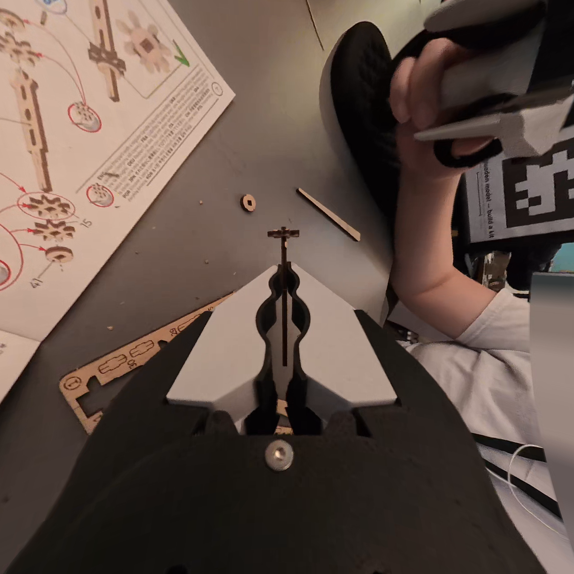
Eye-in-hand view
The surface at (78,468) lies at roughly 5.2 cm from the camera.
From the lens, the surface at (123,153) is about 10.2 cm away.
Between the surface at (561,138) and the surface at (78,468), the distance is 79.4 cm.
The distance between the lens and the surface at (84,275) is 9.3 cm.
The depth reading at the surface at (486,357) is 35.3 cm.
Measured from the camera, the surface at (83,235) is 9.3 cm away.
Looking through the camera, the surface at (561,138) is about 47.4 cm away.
